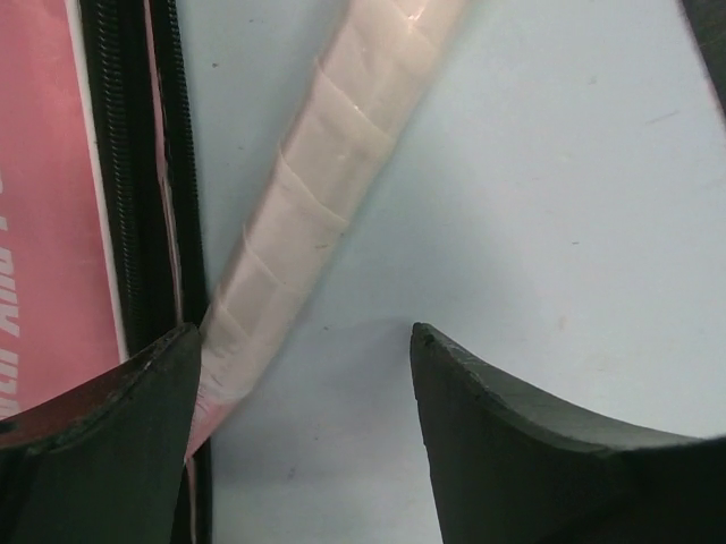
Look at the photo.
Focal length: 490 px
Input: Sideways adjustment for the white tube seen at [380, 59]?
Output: Right by 1.8 centimeters
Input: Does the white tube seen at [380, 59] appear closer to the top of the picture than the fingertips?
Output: Yes
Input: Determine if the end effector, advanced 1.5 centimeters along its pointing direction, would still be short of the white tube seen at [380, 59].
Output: Yes
